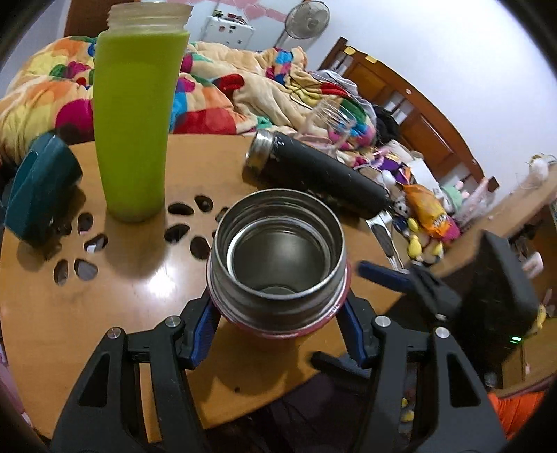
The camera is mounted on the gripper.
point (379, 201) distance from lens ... 30.1 centimeters.
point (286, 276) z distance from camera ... 12.5 centimeters.
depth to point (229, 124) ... 48.3 centimeters.
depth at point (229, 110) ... 49.7 centimeters.
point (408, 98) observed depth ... 96.9 centimeters.
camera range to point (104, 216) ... 15.9 centimeters.
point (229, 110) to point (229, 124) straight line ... 5.5 centimeters.
